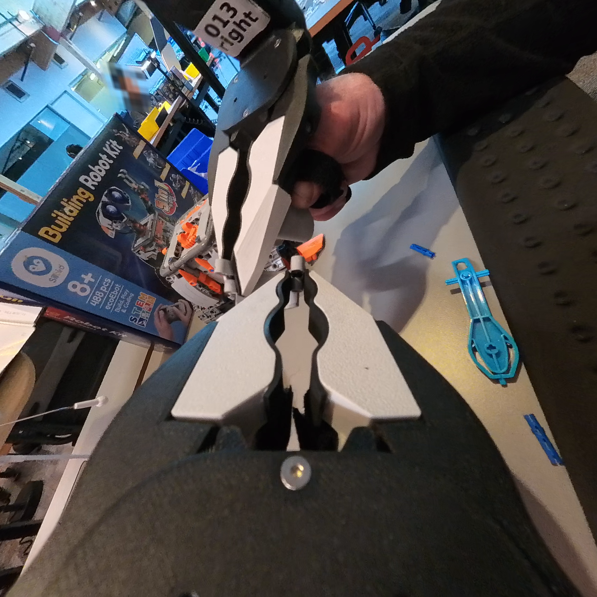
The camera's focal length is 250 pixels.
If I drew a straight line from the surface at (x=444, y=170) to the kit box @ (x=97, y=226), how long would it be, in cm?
42.7 centimetres
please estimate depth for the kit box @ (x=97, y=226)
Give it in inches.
13.2 inches
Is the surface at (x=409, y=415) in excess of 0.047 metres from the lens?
yes
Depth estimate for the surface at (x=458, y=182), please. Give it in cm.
22.6 centimetres
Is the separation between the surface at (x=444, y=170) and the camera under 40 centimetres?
yes
